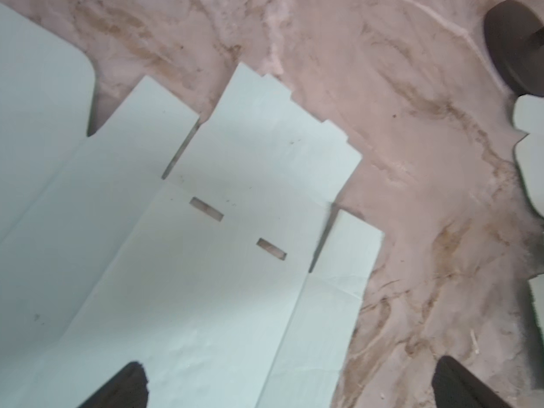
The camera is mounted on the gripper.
How far are the flat blank seen at <193, 276> and point <450, 400> from each other?
A. 127 millimetres
B. 427 millimetres
C. 233 millimetres
-> A
Where along the depth axis is the flat blank seen at <193, 276>, counting from the camera?
A. 164 millimetres
B. 230 millimetres
C. 117 millimetres
D. 83 millimetres
-> A
Farther one, point <119, 33> or point <492, 9>?
A. point <492, 9>
B. point <119, 33>
-> A
Report the point-to-point distance between point <527, 369> and point <499, 295>.
A. 98 millimetres
B. 62 millimetres
-> B
Along the viewing direction, how far away is point <527, 369>?
A. 233 millimetres
B. 461 millimetres
-> A
How far away from the viewer does point <450, 400> sit?
A. 50 millimetres
B. 31 millimetres
C. 79 millimetres
-> C
Tell me how far into the scene point <429, 266> sits, measured from the camera.
A. 486 millimetres
B. 221 millimetres
C. 1066 millimetres
-> B
